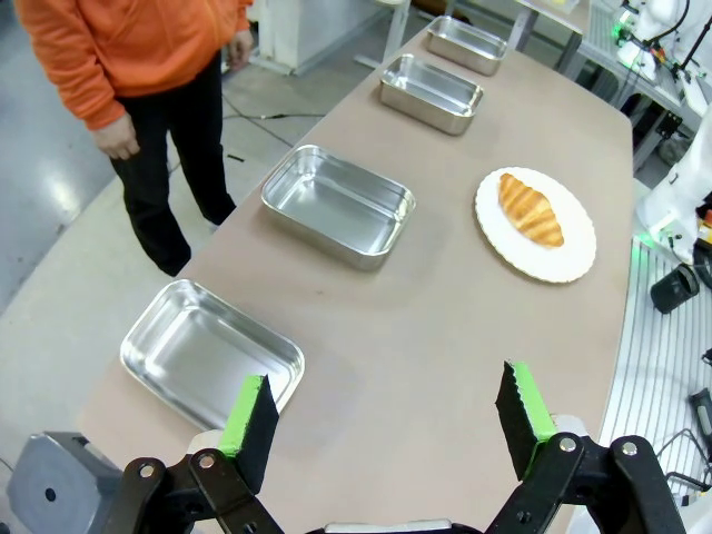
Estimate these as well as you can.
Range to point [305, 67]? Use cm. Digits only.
216.4

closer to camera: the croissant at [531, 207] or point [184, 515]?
point [184, 515]

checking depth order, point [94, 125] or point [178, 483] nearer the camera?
point [178, 483]

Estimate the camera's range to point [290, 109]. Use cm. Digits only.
197.1

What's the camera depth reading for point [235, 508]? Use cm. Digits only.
8.1

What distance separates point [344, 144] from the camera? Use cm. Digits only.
64.0

